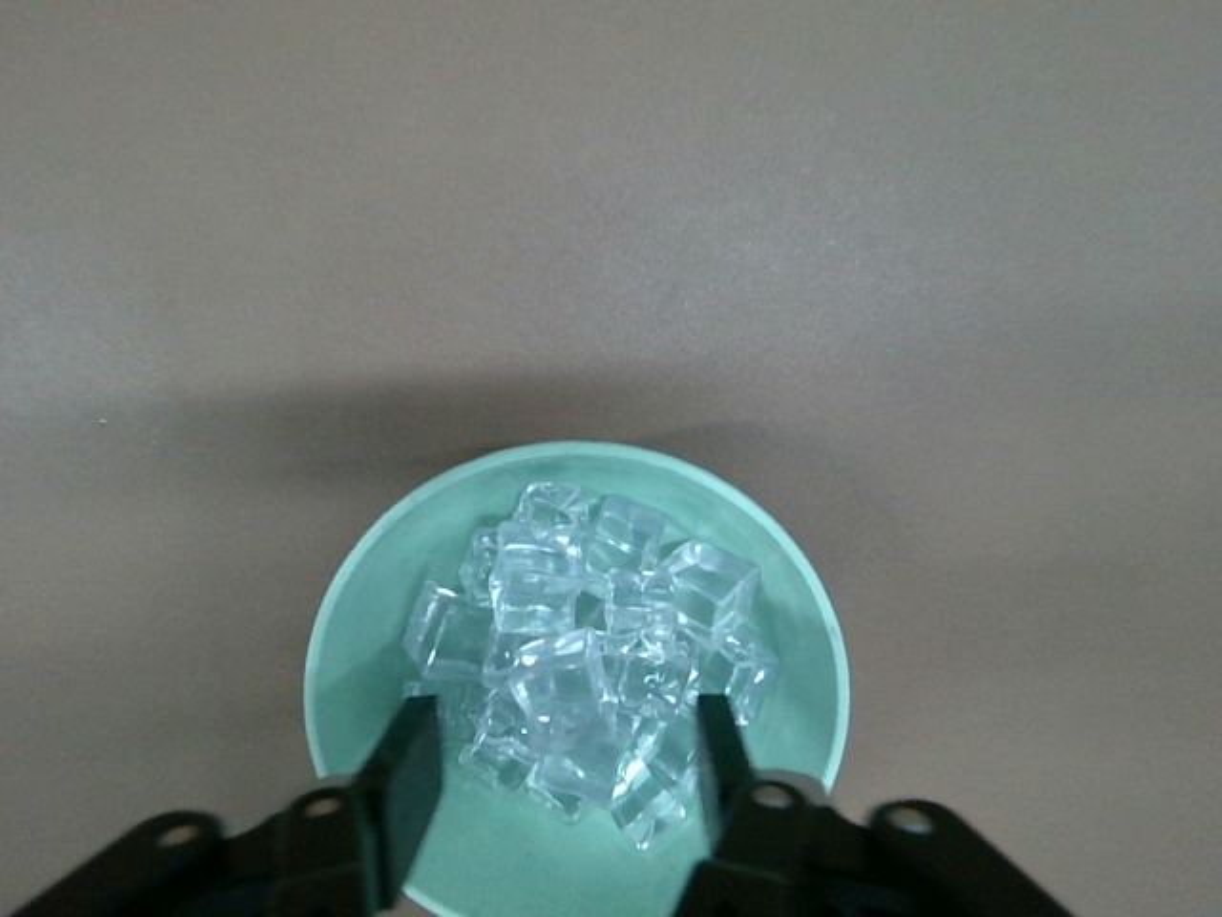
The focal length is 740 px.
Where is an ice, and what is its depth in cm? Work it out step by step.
Position in the image: (715, 583)
Endpoints: (671, 578), (746, 610)
Size in the image = sqrt((746 - 671)^2 + (610 - 578)^2) = 82 px
True size: about 2.3 cm
Depth = focal length * true size / size in the image = 740 * 2.3 / 82 = 20.8 cm
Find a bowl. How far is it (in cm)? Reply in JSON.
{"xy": [499, 858], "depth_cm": 21.0}
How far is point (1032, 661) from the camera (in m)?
0.238
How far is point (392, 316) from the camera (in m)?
0.220
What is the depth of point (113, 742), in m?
0.241
